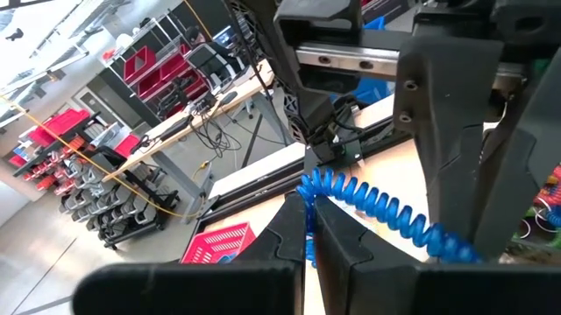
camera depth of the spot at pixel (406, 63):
10.5 cm
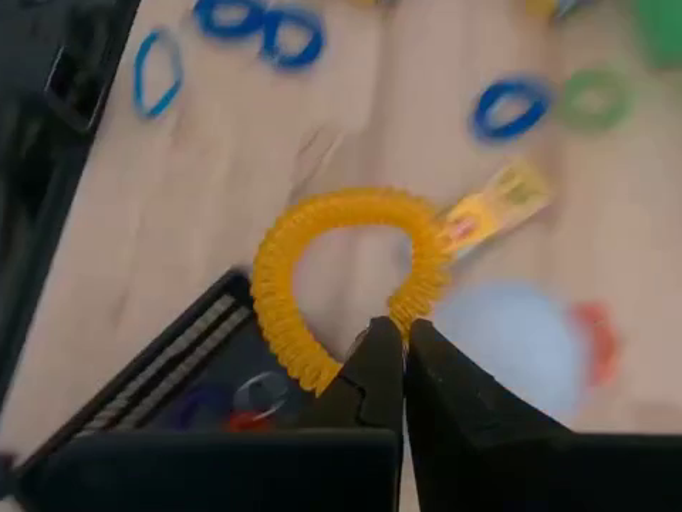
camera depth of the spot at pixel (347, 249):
30.9 cm
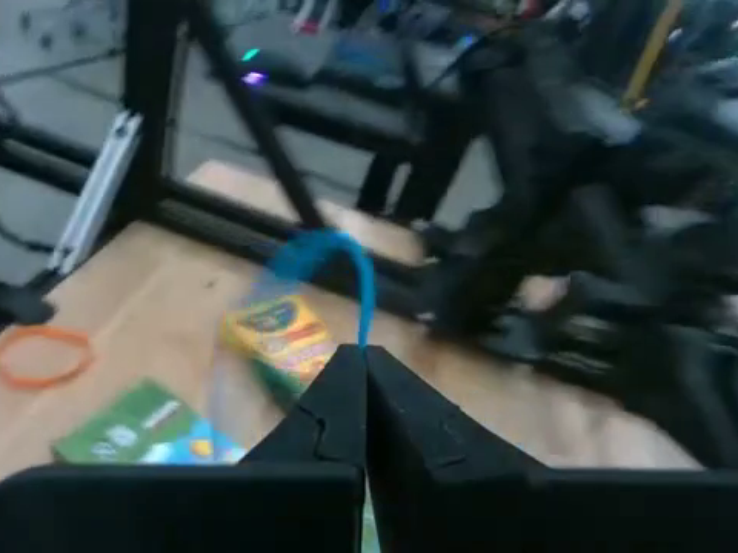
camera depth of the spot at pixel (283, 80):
83.7 cm
